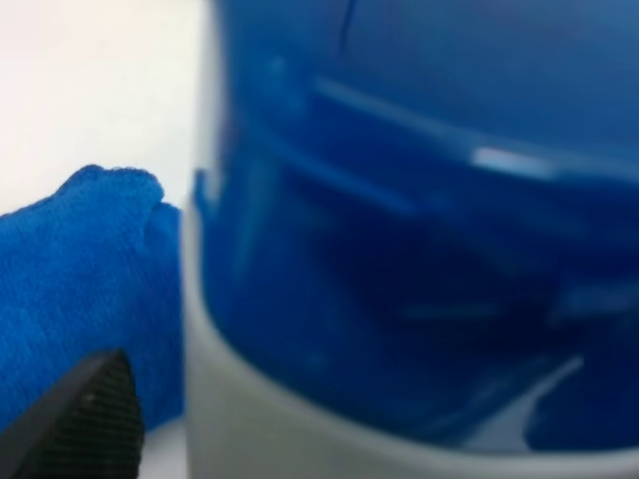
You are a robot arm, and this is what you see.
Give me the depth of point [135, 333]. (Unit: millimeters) It's roughly 145 millimeters from the lens.
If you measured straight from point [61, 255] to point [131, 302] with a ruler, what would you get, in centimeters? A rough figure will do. 2 centimeters or so.
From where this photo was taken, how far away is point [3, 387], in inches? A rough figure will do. It's roughly 5 inches from the lens.
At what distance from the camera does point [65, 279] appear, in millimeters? Depth: 140 millimeters.
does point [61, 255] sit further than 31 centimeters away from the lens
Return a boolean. false
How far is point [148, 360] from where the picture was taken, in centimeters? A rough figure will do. Somewhere near 15 centimeters.
